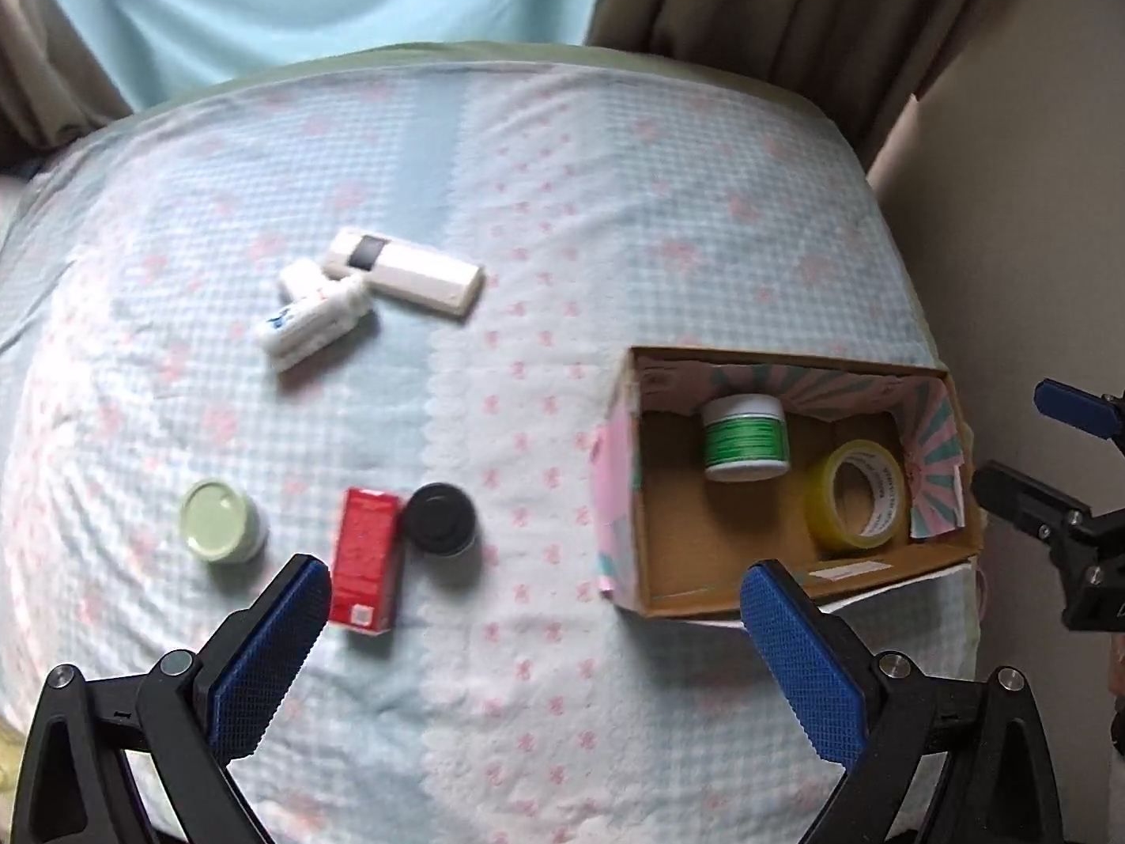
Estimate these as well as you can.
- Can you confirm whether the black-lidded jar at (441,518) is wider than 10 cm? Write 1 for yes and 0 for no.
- 0
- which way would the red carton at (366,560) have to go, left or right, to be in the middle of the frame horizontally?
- Right
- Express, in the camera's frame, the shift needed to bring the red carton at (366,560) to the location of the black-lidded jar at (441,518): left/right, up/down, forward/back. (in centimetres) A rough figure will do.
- Right by 6 cm, then up by 3 cm, then forward by 1 cm
